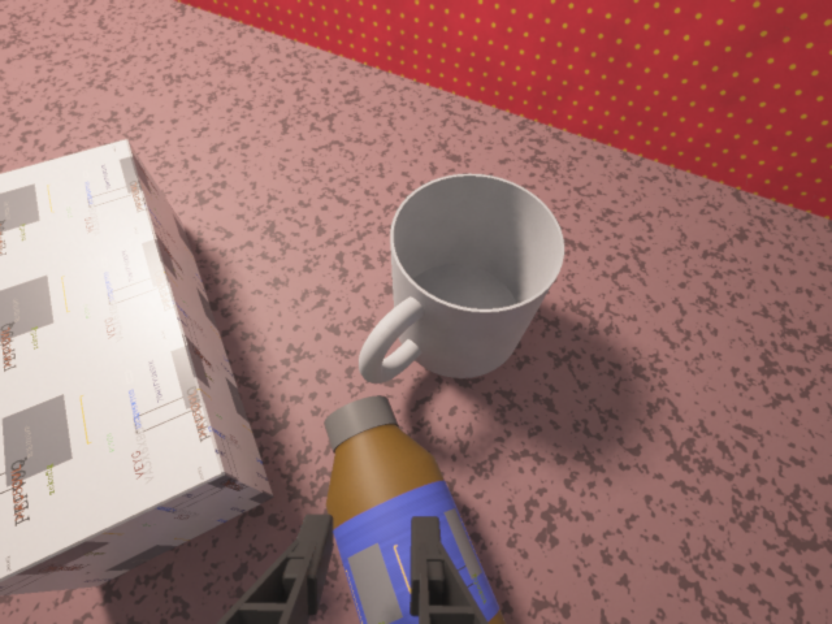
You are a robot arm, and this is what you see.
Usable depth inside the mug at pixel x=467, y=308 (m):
0.068 m
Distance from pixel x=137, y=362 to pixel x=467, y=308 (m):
0.123 m
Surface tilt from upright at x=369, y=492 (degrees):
76°
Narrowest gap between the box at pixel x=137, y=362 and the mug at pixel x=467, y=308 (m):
0.056 m
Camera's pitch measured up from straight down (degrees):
29°
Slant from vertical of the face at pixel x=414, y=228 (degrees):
1°
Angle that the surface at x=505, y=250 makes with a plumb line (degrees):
1°
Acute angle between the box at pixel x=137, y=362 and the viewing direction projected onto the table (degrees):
30°
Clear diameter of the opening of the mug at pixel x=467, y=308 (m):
0.070 m
